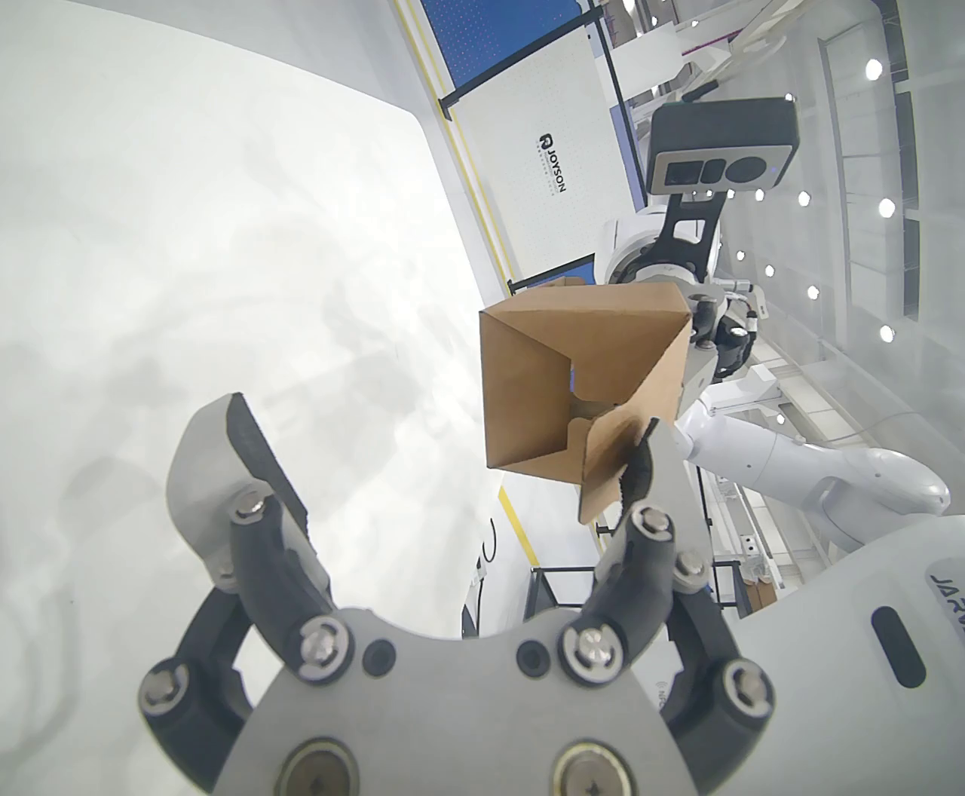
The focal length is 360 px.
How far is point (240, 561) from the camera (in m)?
0.07
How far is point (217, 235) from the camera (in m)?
0.24
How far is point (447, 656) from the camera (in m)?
0.06
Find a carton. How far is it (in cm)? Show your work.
Pixel: (543, 393)
Edges: (483, 407), (679, 401)
Size in the image = sqrt((679 - 483)**2 + (407 - 401)**2) = 196 px
True size ~ 8.2 cm
Distance from the camera = focal length * true size / size in the image = 360 * 8.2 / 196 = 15.1 cm
